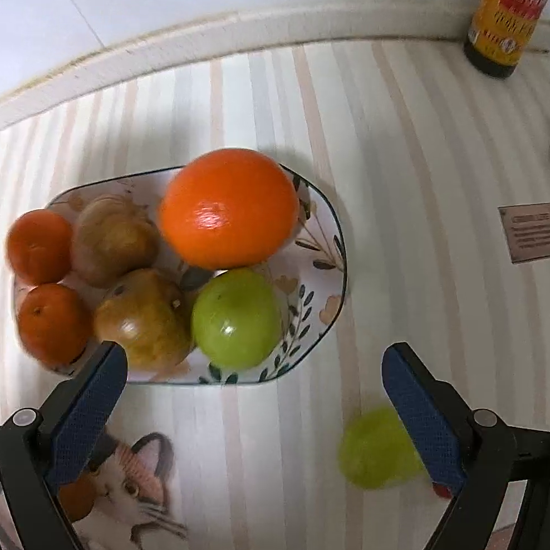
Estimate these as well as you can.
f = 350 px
Would shifting the green apple located at 237,318 to the right, in the camera's view, reduce its clearance from the small orange-brown fruit located at 78,496?
a) no
b) yes
a

A tight bounding box around the largest orange located at 231,207 must grow to also include the small orange-brown fruit located at 78,496. Which side edge has to be pushed outward, the left or right one?
a) left
b) right
a

Mirror the photo across its vertical centre line. From the brown plaque located at 533,233, which way is the green apple located at 237,318 now, left or right?
a) left
b) right
b

Which has less clearance from the photo's bottom edge, the small orange-brown fruit located at 78,496 or the green apple located at 237,318?
a) the green apple
b) the small orange-brown fruit
b

